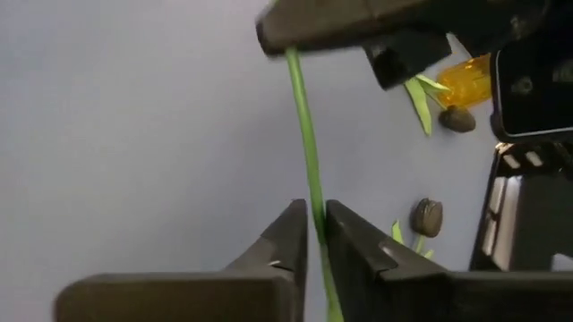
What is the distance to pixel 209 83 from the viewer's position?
260mm

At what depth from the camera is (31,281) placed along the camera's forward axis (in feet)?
0.606

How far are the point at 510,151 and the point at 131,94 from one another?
71.3 cm

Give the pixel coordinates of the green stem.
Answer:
(312, 192)

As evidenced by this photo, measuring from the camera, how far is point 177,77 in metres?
0.248

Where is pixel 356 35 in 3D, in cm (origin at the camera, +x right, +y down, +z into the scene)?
(2.4, -4.6, 10.4)

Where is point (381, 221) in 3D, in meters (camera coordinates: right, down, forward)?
(0.108, 0.067, 0.338)

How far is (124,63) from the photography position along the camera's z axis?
22.9cm

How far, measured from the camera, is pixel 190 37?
25.8 cm

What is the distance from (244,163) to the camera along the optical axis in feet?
0.875

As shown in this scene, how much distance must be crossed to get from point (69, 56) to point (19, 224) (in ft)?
0.399

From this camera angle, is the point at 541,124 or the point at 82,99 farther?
the point at 82,99

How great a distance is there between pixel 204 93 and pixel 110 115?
0.250ft

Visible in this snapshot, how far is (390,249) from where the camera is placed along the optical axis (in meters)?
0.068

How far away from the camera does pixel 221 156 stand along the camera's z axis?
0.257 m

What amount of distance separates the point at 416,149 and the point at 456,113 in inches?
3.25

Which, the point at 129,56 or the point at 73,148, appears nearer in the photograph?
the point at 73,148

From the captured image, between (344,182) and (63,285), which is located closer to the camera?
(63,285)
